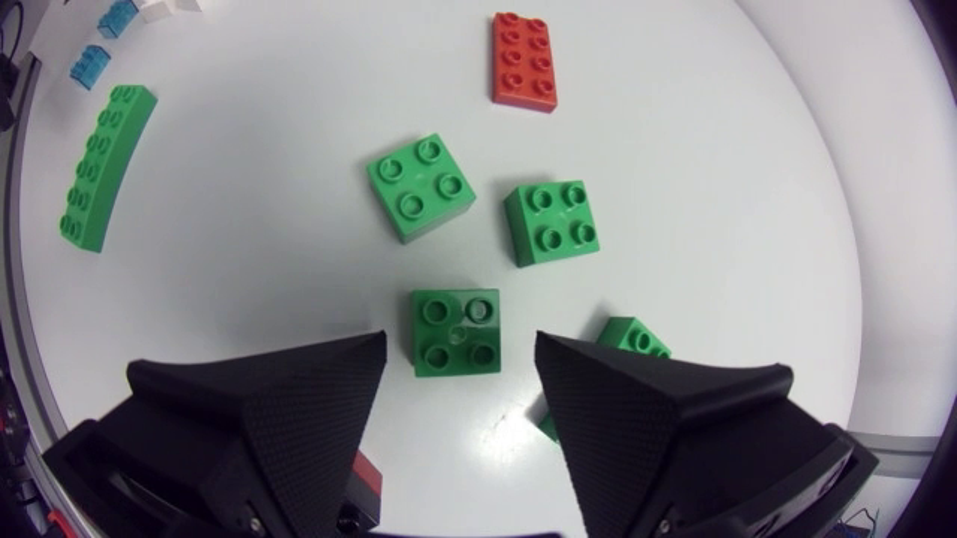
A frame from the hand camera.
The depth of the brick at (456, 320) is 118 mm.
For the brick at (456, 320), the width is 31 mm.
